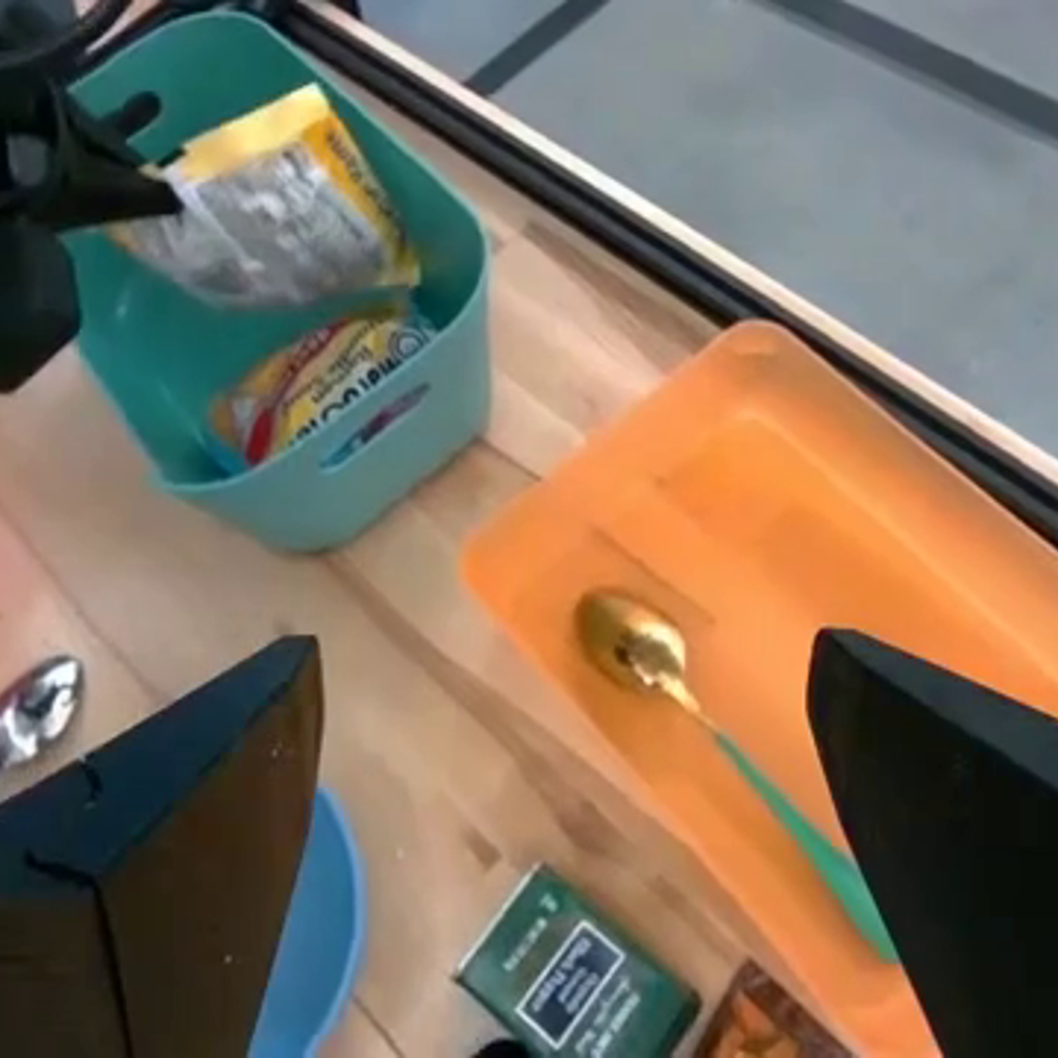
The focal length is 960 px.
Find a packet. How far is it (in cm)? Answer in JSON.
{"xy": [283, 236], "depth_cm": 43.6}
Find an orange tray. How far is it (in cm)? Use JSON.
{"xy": [753, 504], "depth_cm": 47.4}
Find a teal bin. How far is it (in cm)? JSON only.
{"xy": [171, 348], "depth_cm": 57.8}
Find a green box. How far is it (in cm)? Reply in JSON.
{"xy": [556, 971], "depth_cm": 37.5}
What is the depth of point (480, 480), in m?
0.506
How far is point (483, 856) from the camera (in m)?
0.427
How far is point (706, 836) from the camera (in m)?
0.415
